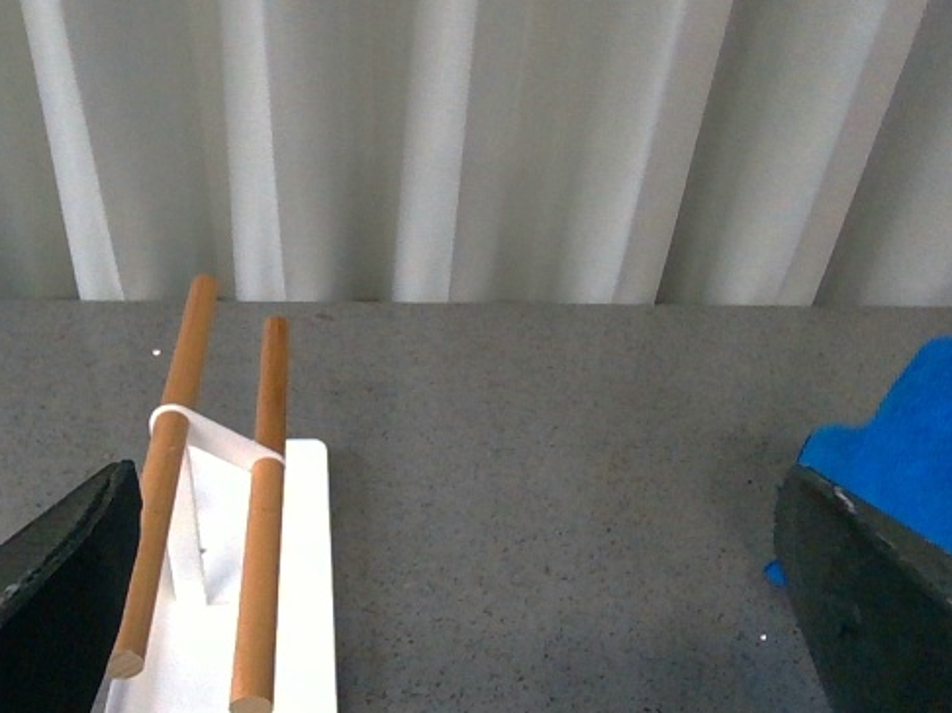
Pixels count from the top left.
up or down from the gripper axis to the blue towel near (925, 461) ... down
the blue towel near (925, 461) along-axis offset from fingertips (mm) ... 204
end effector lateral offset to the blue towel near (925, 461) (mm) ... 245 right
